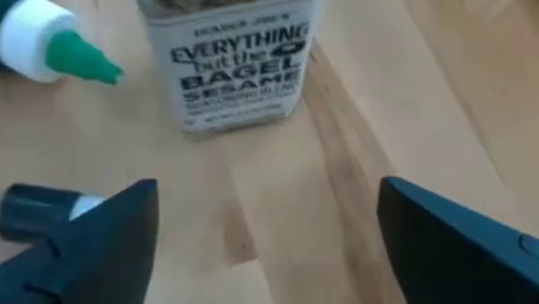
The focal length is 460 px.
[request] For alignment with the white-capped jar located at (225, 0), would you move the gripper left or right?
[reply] Left.
